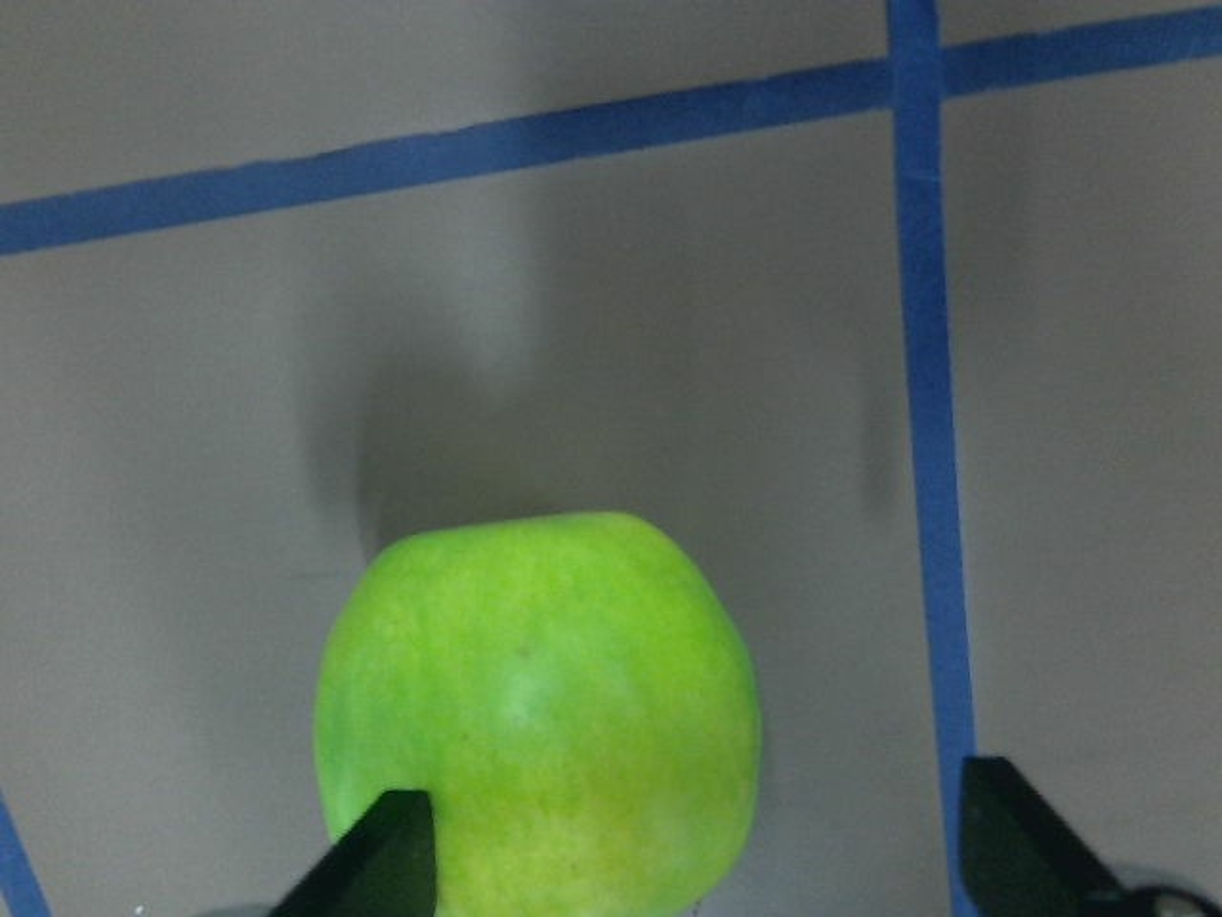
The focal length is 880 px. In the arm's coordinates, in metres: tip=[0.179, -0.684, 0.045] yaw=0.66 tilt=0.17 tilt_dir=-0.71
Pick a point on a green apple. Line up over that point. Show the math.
Green apple: pixel (545, 673)
Where the gripper would land: (684, 778)
Error right in the image ≈ -0.024 m
Error up in the image ≈ 0.023 m
Image right, in the arm's axes = (cos(yaw), sin(yaw)) = (cos(0.66), sin(0.66)) = (0.790, 0.613)
Image up, in the arm's axes = (-sin(yaw), cos(yaw)) = (-0.613, 0.790)
Move = error right * image right + error up * image up = -0.024 * (0.790, 0.613) + 0.023 * (-0.613, 0.790) = (-0.033, 0.003) m
Goal = tip + move = (0.179, -0.684) + (-0.033, 0.003) = (0.146, -0.681) m
Length of the move = sqrt((-0.033)^2 + 0.003^2) = 0.033 m
Lined up before the move (within 0.02 m)? 0.033 >= 0.02, so no
